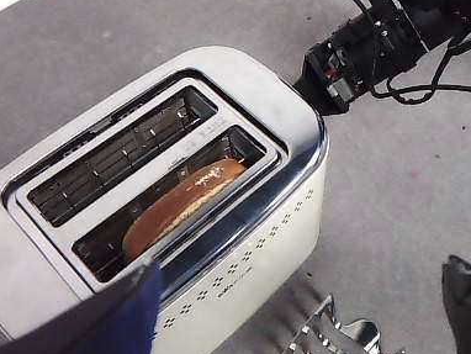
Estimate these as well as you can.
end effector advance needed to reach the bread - 24.1 centimetres
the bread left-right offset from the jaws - Left by 6.4 centimetres
